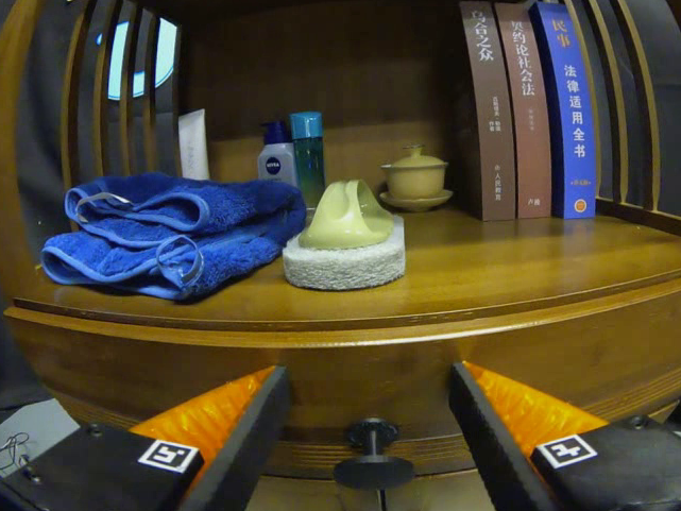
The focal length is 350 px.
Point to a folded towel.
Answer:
[174, 235]

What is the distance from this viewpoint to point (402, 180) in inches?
14.69

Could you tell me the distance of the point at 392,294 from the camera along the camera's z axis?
0.17m

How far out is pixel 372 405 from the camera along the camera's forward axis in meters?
0.14

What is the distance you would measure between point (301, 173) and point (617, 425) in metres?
0.40

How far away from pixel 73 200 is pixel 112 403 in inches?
7.25

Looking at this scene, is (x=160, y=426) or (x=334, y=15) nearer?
(x=160, y=426)

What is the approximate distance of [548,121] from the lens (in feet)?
0.90

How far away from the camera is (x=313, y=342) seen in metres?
0.14

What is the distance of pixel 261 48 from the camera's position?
0.41m

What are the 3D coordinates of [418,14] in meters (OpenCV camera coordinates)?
(0.105, -0.401, 0.378)

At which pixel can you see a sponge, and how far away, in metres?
(346, 245), 0.188 metres

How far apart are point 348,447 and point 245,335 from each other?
80mm

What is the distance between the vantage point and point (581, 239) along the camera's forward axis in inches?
8.71

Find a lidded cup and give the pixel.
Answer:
(415,176)

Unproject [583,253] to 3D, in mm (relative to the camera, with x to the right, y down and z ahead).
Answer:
(161, 1, 191)

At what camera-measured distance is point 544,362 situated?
131mm

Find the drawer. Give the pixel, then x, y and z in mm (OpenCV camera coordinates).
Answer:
(360, 388), at (8, 65, 139)

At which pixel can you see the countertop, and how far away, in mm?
(530,261), 192 mm

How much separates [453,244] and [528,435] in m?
0.19

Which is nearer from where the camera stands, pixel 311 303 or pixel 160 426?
pixel 160 426

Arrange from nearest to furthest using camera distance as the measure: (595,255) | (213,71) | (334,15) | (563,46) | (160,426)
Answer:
1. (160,426)
2. (595,255)
3. (563,46)
4. (334,15)
5. (213,71)
